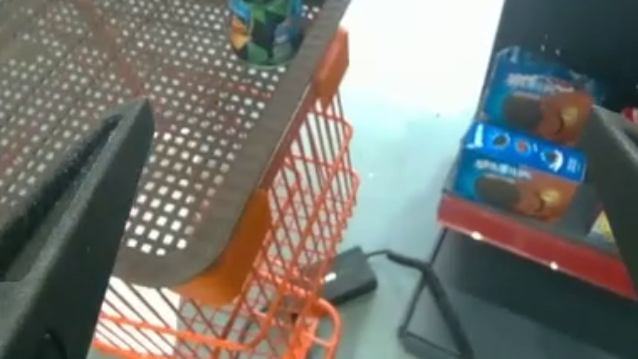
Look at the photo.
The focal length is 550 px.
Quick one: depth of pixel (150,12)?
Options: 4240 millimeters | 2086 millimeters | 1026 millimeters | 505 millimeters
505 millimeters
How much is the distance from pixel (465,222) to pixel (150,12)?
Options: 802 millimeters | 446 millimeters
446 millimeters
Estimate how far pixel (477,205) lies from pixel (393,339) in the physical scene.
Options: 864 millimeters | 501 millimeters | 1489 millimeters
501 millimeters
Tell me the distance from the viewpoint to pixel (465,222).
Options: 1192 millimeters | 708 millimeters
708 millimeters
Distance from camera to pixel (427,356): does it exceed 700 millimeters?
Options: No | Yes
Yes
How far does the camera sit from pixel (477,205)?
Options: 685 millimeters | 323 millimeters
685 millimeters
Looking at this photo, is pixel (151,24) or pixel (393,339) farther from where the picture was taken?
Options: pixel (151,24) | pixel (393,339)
pixel (393,339)
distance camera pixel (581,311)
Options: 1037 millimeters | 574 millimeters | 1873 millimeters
1037 millimeters
